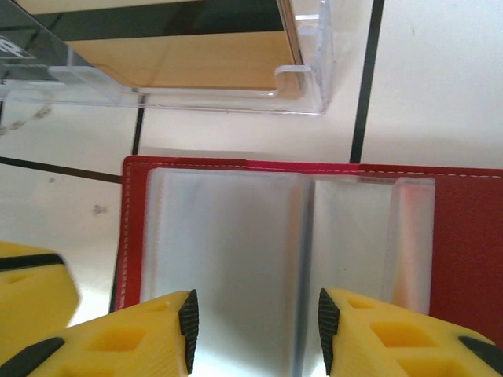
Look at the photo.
What lateral correction lines the TCP up with the red card holder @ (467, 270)?
A. right: 6.9 cm
B. left: 6.9 cm
A
From this vantage point, how far off is the red card holder?
A. 10.1 cm
B. 44.0 cm
C. 21.0 cm
D. 92.0 cm
A
